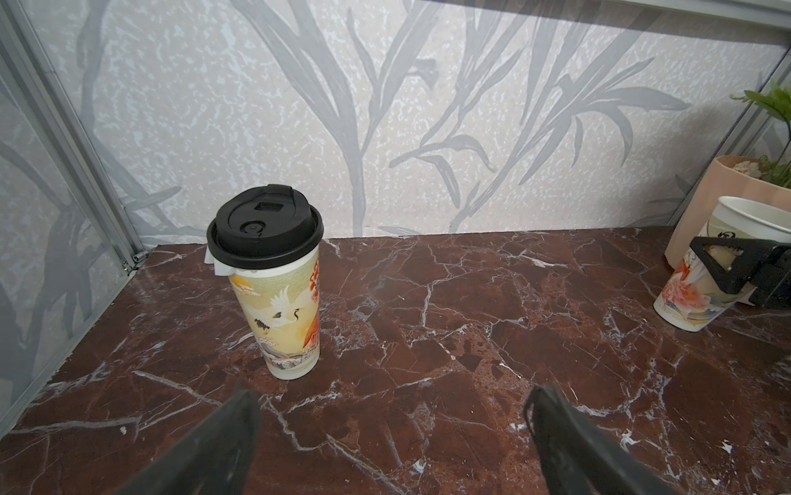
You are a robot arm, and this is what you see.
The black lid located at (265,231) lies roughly 0.164 m from the fingertips.
